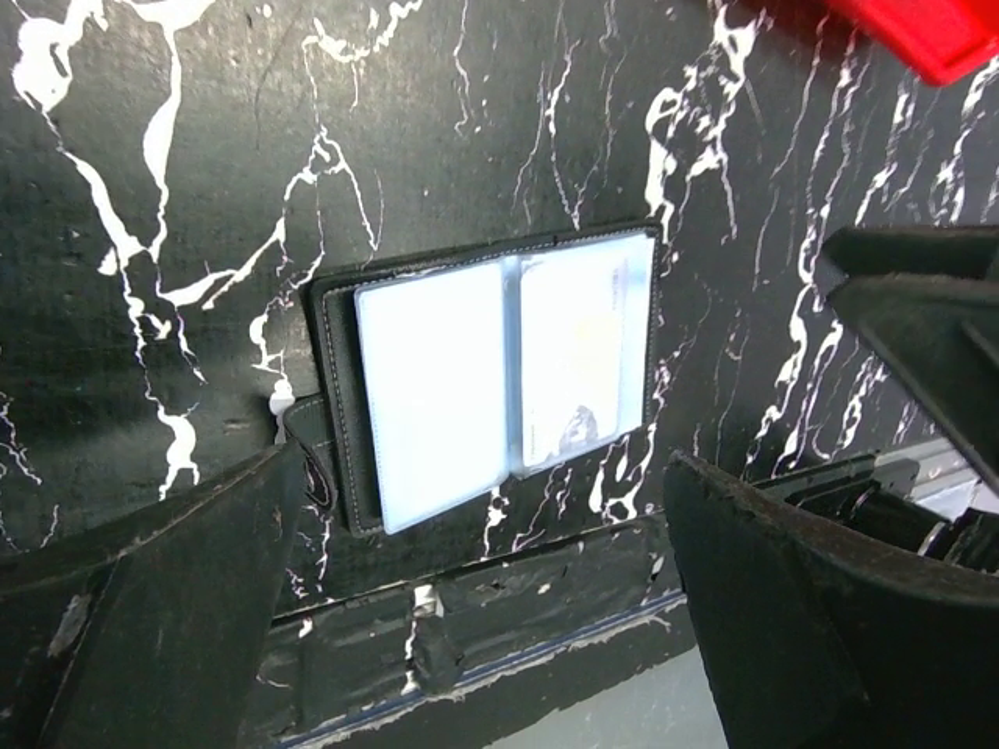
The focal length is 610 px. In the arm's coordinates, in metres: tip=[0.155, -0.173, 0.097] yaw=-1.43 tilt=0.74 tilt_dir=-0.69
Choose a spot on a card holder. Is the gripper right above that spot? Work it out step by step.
Card holder: pixel (341, 297)
Going straight down, the gripper lands at: (362, 362)
Gap right in the picture ≈ -0.003 m
Gap up in the picture ≈ 0.022 m
Picture right, in the arm's axes = (cos(yaw), sin(yaw)) = (cos(-1.43), sin(-1.43)) = (0.140, -0.990)
Picture up, in the arm's axes = (-sin(yaw), cos(yaw)) = (0.990, 0.140)
Move = gap right · picture right + gap up · picture up = -0.003 · (0.140, -0.990) + 0.022 · (0.990, 0.140) = (0.021, 0.006) m
New position = tip + move = (0.155, -0.173) + (0.021, 0.006) = (0.176, -0.167) m
Length of the move = √(0.021² + 0.006²) = 0.022 m
Lined up (within 0.02 m)? 0.022 ≥ 0.02, so no
